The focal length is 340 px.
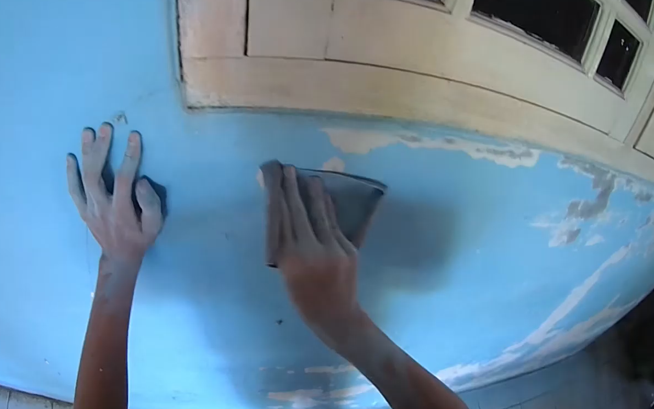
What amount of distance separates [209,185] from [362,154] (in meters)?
0.150

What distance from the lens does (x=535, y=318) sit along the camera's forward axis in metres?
0.774

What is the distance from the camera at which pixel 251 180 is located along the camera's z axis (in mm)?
318

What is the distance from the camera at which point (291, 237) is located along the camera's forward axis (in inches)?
10.88

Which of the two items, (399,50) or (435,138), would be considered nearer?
(399,50)

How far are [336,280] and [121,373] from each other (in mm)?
253

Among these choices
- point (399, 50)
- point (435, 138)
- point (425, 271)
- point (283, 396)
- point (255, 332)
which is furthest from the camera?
point (283, 396)

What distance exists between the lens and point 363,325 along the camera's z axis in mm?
293

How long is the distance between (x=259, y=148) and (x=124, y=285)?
20.7cm

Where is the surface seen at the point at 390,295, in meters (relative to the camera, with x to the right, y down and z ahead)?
(0.104, 0.145, 0.525)

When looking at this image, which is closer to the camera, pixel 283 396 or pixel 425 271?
pixel 425 271

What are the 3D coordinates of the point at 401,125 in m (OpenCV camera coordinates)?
(0.069, -0.073, 0.301)

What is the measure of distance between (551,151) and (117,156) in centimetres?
47.1

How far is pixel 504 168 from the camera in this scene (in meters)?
0.358

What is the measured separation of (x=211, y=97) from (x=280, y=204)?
0.355 ft

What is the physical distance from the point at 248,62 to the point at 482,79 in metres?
0.207

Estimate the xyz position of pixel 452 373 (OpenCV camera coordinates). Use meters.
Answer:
(0.466, 0.578, 1.036)

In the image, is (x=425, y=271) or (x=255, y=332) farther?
(x=255, y=332)

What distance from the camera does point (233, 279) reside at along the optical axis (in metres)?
0.443

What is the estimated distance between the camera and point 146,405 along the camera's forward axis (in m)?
0.951

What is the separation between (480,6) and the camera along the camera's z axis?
373 mm

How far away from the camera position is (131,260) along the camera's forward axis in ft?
1.028

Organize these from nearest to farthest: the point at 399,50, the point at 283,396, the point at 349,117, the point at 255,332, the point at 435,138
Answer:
the point at 399,50 < the point at 349,117 < the point at 435,138 < the point at 255,332 < the point at 283,396
